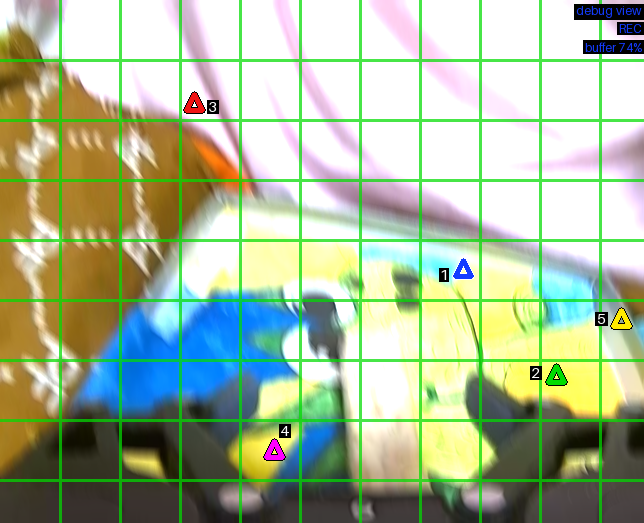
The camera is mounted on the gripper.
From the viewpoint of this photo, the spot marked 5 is twenty-eight centimetres away.
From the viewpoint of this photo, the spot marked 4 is twenty-one centimetres away.
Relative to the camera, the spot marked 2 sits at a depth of twenty-six centimetres.
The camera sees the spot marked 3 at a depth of thirty-four centimetres.
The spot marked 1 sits thirty-three centimetres from the camera.
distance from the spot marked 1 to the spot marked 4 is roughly twenty-one centimetres
